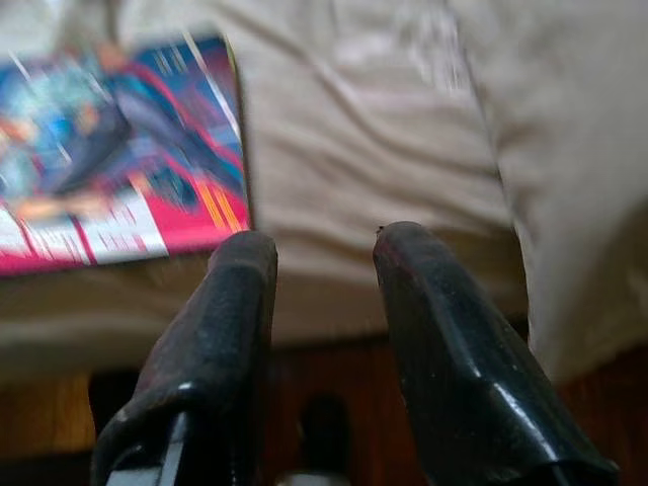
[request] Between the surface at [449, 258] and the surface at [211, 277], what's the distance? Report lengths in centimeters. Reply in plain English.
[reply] Going straight from the surface at [449, 258] to the surface at [211, 277] covers 4 centimeters.
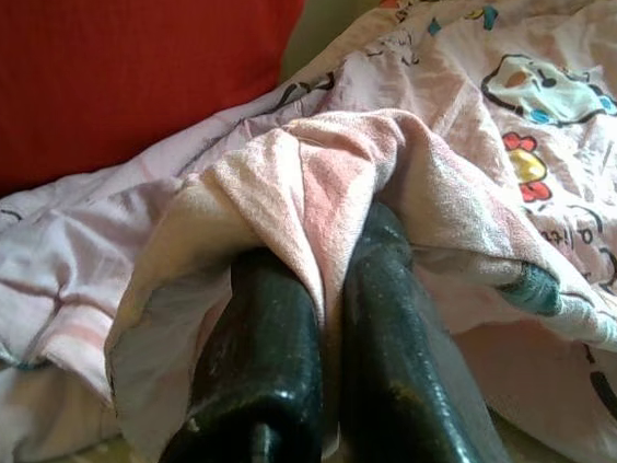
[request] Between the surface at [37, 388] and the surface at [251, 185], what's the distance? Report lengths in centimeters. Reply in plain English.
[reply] Going straight from the surface at [37, 388] to the surface at [251, 185] covers 33 centimeters.
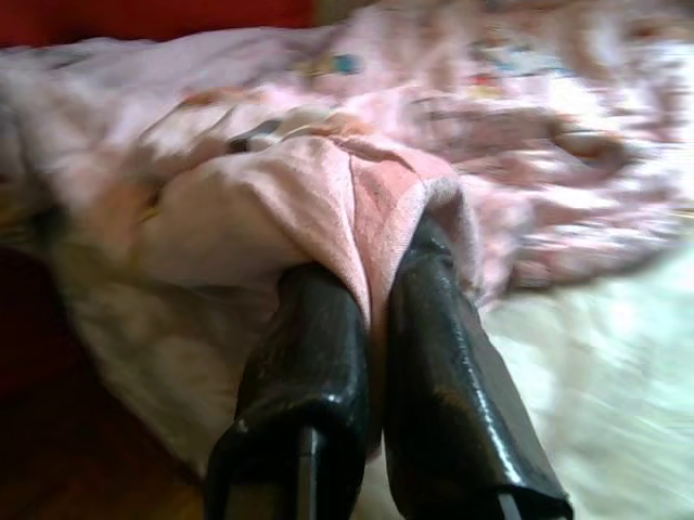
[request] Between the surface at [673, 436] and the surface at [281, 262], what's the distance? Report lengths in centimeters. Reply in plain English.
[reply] Going straight from the surface at [673, 436] to the surface at [281, 262] covers 42 centimeters.
